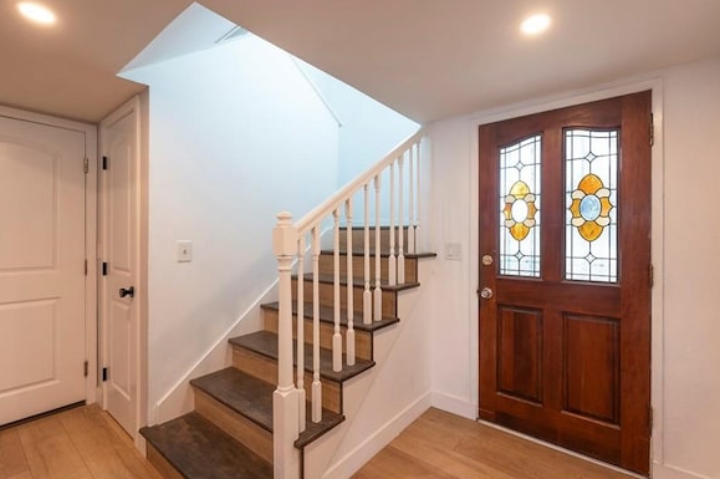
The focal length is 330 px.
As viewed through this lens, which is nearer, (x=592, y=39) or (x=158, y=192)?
(x=592, y=39)

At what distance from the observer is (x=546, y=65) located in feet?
5.27

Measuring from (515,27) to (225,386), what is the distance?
2349mm

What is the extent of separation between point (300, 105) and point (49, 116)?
168 centimetres

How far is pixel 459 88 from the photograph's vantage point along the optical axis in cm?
189

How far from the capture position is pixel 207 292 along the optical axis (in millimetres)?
2186

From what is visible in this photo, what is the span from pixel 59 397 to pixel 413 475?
2.47 m

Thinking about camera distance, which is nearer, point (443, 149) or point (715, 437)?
point (715, 437)

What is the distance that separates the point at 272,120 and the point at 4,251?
1.91 m

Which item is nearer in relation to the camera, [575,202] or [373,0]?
[373,0]

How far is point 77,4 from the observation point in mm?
1262

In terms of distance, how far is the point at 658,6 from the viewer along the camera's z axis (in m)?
1.18

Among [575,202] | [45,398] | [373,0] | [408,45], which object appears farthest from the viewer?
[45,398]

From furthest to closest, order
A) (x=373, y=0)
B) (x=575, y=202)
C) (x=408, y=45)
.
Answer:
(x=575, y=202)
(x=408, y=45)
(x=373, y=0)

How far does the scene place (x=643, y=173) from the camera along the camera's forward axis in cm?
165

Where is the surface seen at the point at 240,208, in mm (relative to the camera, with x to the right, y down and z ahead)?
(-834, -216, 2382)

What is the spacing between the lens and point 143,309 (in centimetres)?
195

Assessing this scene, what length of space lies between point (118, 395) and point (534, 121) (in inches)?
125

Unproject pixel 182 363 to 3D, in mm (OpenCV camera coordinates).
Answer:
(-1085, 763, 2069)

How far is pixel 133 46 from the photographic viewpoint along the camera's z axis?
60.0 inches

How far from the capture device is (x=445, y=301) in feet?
7.75

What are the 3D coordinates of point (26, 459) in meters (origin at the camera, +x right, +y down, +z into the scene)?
(-1.83, 1.21, 1.88)

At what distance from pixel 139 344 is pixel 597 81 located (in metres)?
2.93
